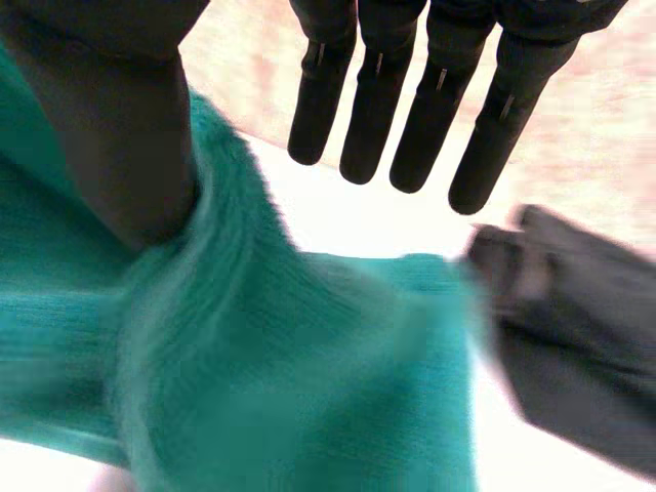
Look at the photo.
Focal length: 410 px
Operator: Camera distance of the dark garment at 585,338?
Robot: 20.6 cm
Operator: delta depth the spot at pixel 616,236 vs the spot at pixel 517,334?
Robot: 34.2 cm
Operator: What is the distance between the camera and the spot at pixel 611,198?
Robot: 56.6 cm
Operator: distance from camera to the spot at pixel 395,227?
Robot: 45.8 cm
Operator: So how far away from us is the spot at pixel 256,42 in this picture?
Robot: 61.9 cm
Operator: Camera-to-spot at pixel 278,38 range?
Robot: 61.0 cm
